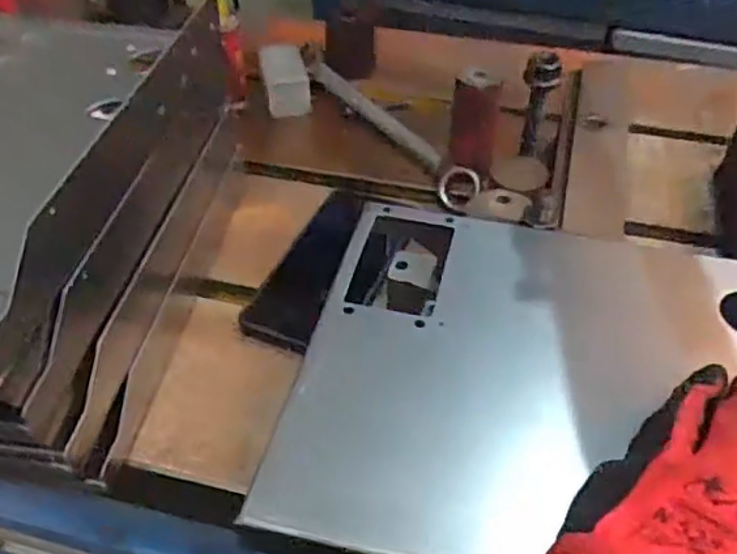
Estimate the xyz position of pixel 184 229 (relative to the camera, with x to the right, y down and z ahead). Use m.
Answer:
(-0.127, -0.033, 0.509)

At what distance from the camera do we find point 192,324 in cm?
52.2

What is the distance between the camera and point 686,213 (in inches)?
24.19

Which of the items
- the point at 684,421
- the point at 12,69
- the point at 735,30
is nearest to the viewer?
the point at 684,421

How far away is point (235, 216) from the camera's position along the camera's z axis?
60.3 cm

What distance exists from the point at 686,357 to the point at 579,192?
0.190 metres

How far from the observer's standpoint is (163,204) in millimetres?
466

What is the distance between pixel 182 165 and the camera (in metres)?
0.484

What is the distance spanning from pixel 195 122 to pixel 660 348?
327 mm

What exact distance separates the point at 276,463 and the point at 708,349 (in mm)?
208

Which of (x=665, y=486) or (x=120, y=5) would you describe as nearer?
(x=665, y=486)

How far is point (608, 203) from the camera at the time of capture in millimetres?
503

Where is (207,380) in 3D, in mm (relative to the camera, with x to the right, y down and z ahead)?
(-109, 70, 494)

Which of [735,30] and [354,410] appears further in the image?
[735,30]

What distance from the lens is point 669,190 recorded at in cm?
63.7

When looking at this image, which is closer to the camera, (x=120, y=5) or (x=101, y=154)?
(x=101, y=154)

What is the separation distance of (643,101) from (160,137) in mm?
533

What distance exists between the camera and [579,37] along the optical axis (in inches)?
45.43

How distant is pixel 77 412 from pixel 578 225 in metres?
0.323

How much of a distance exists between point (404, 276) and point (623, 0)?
86.8 centimetres

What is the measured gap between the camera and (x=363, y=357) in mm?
342

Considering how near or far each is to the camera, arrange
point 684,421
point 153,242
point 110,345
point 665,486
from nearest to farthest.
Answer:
point 665,486
point 684,421
point 110,345
point 153,242

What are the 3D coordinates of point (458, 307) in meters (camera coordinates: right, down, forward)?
(0.045, 0.015, 0.367)
